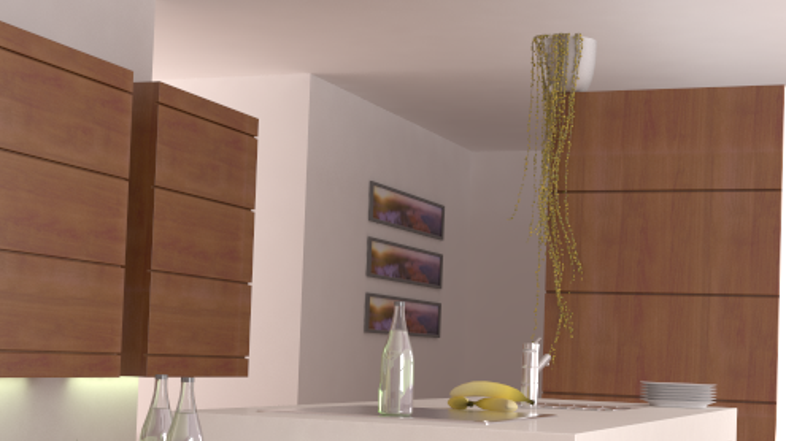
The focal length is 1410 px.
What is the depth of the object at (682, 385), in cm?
435.7
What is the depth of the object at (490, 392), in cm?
339.9
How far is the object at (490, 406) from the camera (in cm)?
336.9
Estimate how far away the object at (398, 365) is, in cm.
285.2
